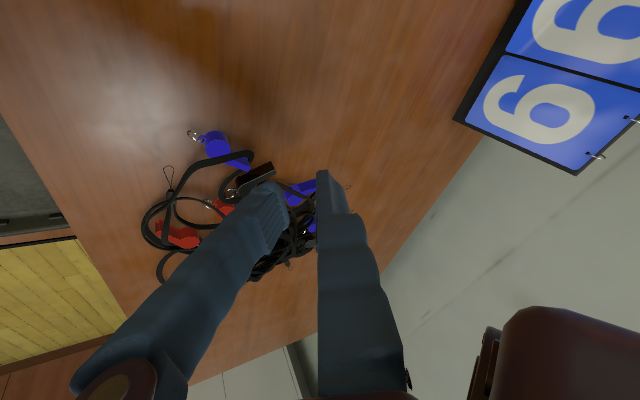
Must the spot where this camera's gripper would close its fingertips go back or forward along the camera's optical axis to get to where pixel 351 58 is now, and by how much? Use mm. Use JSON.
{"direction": "forward", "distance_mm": 34}

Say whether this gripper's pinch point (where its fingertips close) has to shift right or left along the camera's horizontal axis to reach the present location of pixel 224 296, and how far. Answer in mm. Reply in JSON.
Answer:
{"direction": "left", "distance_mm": 46}

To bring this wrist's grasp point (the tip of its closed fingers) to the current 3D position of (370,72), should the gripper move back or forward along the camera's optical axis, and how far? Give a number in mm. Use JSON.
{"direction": "forward", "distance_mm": 52}

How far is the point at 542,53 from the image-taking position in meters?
0.260

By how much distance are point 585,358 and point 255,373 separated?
79.76 inches

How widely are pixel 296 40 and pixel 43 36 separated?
15.7 centimetres

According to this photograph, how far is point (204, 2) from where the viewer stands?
159mm

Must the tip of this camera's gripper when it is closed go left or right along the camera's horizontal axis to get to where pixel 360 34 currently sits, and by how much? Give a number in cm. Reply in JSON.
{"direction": "right", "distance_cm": 3.7}

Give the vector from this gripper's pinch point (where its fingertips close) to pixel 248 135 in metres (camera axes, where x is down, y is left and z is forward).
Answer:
(-0.056, 0.070, 0.042)

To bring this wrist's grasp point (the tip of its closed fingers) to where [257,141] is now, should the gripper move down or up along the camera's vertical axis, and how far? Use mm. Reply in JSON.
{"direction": "up", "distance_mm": 53}

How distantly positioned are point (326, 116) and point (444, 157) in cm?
26.6

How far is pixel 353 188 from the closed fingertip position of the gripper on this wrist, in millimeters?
182

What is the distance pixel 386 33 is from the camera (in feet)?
0.740

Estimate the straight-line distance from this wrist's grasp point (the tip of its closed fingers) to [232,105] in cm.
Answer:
10.9

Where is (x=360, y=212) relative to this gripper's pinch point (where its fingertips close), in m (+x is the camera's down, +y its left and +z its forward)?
(0.029, -0.072, 0.231)

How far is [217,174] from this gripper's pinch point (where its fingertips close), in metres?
0.122

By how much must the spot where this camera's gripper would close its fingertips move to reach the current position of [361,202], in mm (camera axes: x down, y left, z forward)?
(11, -71, 210)

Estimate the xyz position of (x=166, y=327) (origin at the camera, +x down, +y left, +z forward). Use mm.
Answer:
(46, 56, 87)

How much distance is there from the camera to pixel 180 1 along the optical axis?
0.154 metres

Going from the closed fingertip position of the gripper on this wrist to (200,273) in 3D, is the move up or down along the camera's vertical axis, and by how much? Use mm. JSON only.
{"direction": "down", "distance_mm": 39}
